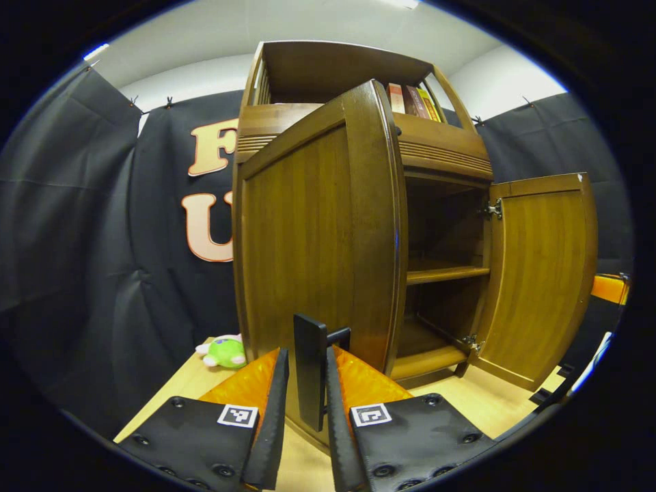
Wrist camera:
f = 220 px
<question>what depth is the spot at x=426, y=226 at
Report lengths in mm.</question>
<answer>Roughly 737 millimetres</answer>
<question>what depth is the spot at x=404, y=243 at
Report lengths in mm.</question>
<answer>Roughly 138 millimetres</answer>
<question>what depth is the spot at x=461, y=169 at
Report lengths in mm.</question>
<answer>Roughly 394 millimetres</answer>
